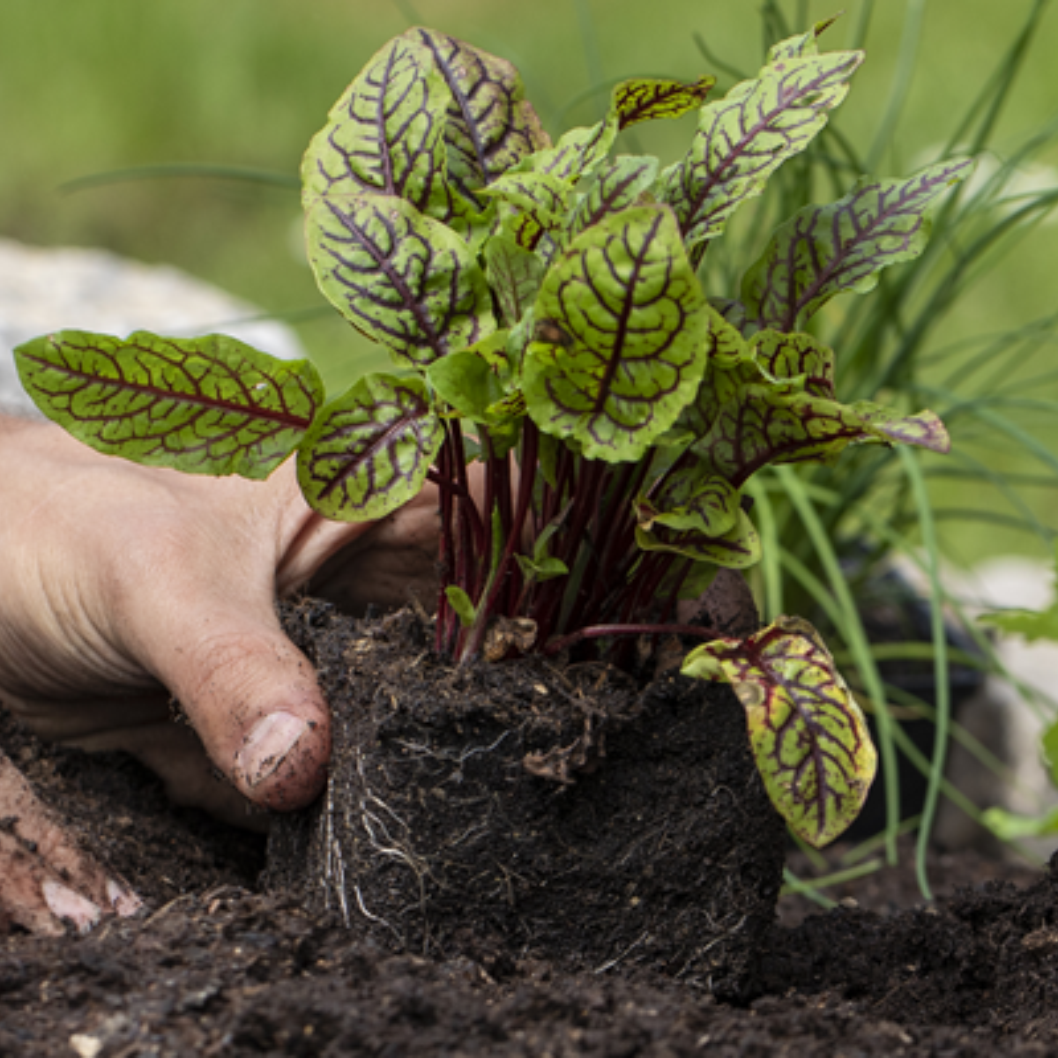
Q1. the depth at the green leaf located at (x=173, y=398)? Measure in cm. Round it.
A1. Approximately 41 cm.

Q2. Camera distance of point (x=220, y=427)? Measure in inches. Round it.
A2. Approximately 16 in.

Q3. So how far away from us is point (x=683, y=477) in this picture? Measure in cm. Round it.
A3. Approximately 41 cm.

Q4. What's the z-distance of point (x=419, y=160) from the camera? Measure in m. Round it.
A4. Approximately 0.42 m.

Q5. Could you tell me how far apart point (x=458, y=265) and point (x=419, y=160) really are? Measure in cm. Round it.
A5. Approximately 3 cm.

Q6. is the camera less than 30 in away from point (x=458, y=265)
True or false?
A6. True.

